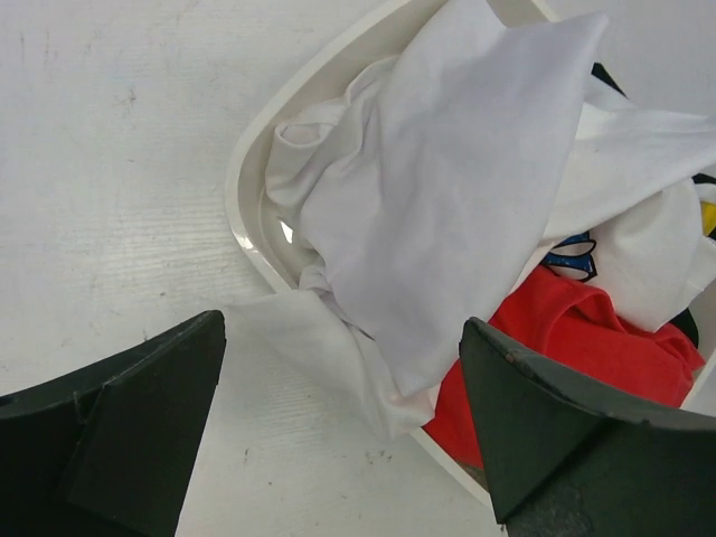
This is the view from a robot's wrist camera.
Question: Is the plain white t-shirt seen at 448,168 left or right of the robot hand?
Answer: Right

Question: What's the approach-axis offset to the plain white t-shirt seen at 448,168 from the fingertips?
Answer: 12 cm

